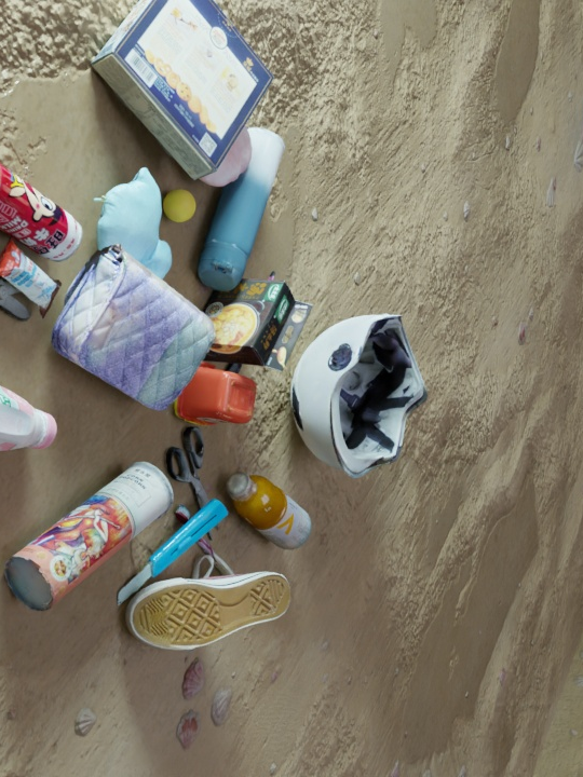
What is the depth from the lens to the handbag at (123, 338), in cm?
112.8
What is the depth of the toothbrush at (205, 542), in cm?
135.1
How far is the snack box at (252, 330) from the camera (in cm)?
129.0
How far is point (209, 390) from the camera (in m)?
1.24
